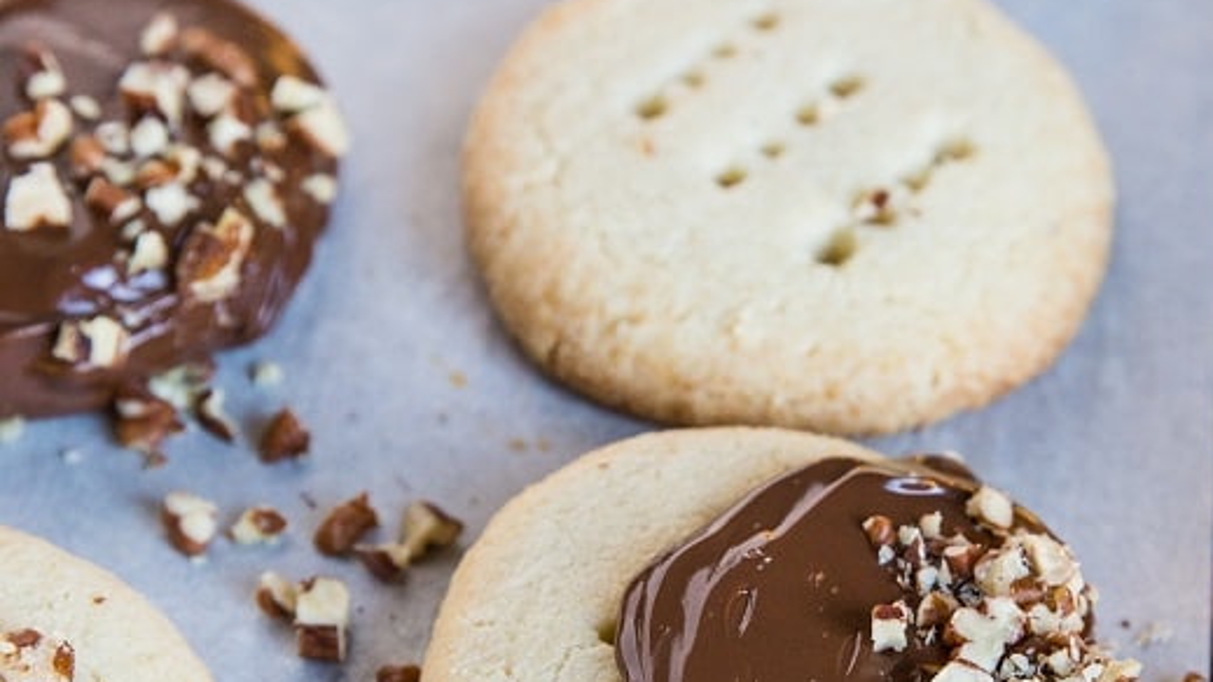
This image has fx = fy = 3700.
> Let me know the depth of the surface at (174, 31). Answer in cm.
38
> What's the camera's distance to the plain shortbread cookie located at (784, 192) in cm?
38
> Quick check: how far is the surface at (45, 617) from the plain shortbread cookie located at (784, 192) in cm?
9
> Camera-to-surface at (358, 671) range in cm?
36
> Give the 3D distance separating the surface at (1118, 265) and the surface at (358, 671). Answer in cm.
9
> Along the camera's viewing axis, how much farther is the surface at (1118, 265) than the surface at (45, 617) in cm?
5
